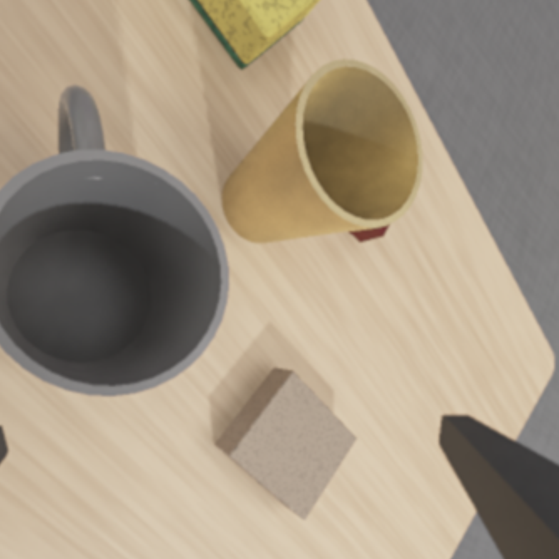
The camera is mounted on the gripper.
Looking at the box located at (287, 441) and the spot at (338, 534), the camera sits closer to the box located at (287, 441).
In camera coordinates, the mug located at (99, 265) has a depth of 0.209 metres.
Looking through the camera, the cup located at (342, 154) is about 0.233 metres away.
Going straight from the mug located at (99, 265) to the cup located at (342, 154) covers 0.141 metres.
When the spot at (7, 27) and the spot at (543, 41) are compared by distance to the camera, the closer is the spot at (7, 27).
